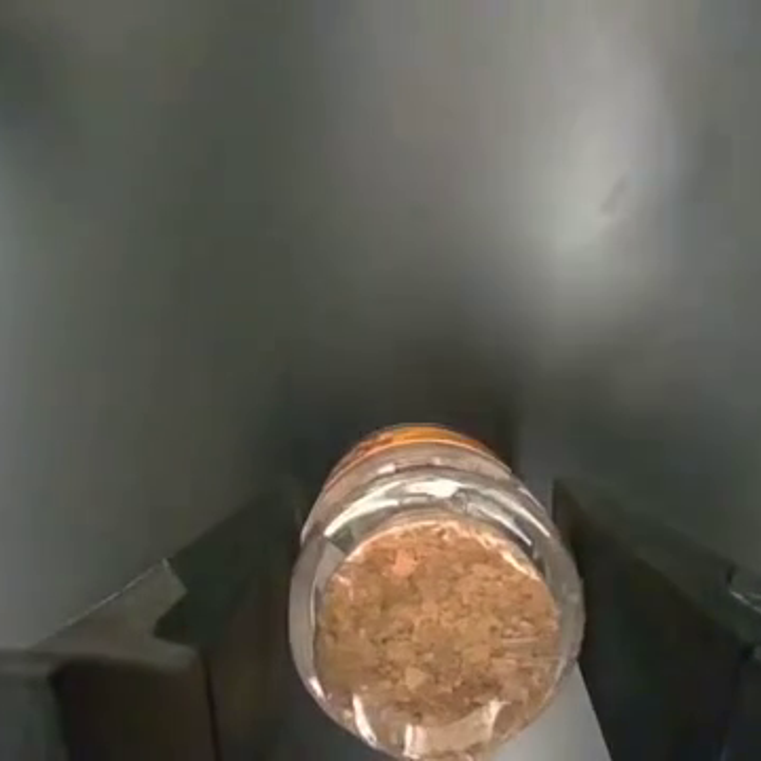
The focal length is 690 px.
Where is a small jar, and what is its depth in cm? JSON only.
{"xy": [436, 605], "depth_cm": 8.2}
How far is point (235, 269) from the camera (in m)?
0.160
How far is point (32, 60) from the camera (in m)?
0.163
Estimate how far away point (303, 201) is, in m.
0.157
